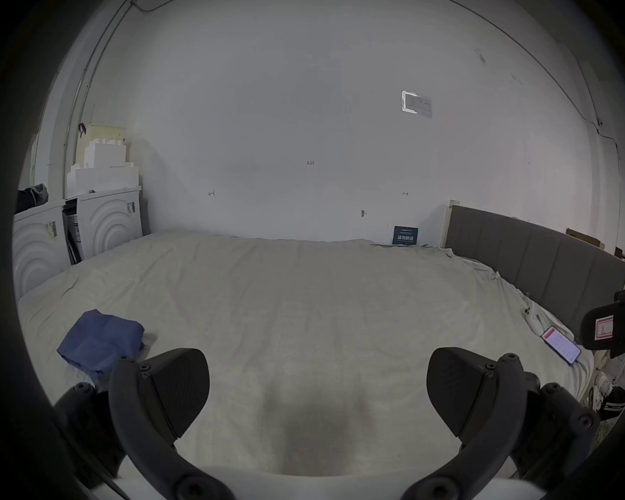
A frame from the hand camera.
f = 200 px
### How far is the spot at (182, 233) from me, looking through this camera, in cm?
Roughly 112.6 centimeters.

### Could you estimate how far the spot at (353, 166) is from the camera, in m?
1.111 meters.

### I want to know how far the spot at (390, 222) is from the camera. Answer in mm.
1200 millimeters or so.

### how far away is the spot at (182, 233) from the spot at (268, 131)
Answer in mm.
approx 843 millimeters

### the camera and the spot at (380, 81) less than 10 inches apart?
No.

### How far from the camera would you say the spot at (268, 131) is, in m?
The camera is 1.057 meters from the spot at (268, 131).

